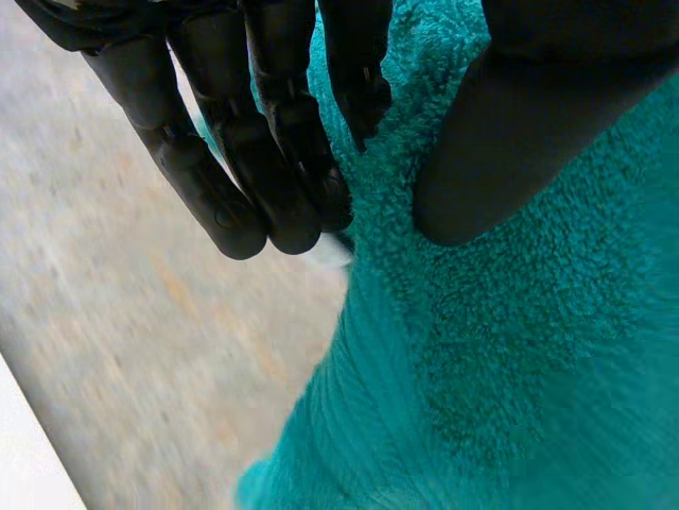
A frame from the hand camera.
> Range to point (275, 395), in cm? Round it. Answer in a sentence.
In camera coordinates, point (275, 395) has a depth of 51 cm.
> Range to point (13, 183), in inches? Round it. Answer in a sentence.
The camera sees point (13, 183) at a depth of 22 in.
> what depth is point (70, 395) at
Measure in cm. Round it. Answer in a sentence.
The camera sees point (70, 395) at a depth of 53 cm.
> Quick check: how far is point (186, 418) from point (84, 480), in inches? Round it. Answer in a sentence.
Point (84, 480) lies at a distance from point (186, 418) of about 6 in.
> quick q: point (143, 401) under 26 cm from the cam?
No.
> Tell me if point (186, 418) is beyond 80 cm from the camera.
No.
